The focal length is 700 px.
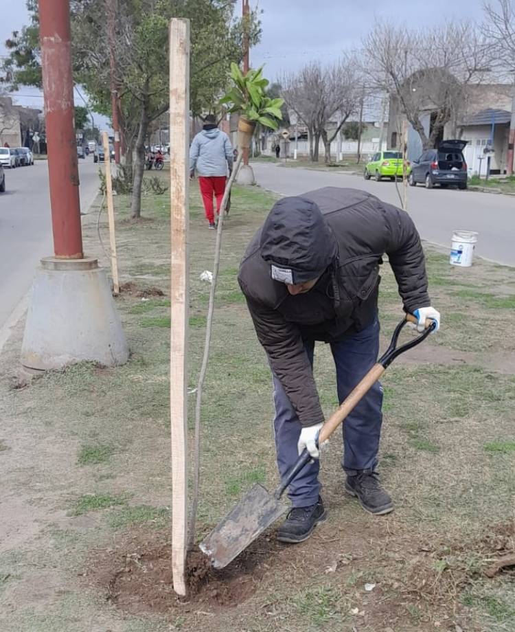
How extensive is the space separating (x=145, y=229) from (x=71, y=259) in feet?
26.5

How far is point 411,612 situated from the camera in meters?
2.48

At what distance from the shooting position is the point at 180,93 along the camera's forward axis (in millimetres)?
2275

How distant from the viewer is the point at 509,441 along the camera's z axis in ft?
12.7

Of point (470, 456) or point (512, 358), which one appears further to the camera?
point (512, 358)

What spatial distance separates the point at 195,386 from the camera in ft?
15.6

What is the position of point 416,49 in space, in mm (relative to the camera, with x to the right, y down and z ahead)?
(8611, -14451, 38000)

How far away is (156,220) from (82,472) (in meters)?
10.9

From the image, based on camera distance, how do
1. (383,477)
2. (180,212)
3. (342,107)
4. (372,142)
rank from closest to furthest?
(180,212) < (383,477) < (342,107) < (372,142)

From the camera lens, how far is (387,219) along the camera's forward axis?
109 inches

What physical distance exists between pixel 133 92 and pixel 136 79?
457 millimetres

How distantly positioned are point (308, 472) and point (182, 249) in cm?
121

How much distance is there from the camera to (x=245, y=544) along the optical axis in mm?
2760

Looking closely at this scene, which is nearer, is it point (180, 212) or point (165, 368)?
point (180, 212)

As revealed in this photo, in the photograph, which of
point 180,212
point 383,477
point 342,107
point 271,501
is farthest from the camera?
point 342,107

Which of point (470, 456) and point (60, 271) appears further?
point (60, 271)

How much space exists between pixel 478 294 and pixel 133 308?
3.69 meters

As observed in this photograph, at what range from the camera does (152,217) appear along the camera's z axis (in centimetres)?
1455

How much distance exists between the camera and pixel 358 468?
10.7 ft

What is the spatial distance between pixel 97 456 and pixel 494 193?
23.0 metres

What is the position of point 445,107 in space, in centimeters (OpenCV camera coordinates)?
(989, -1097, 3694)

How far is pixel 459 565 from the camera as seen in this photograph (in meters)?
2.70

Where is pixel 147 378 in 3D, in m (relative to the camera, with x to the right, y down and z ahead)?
(-0.76, 0.43, 4.84)
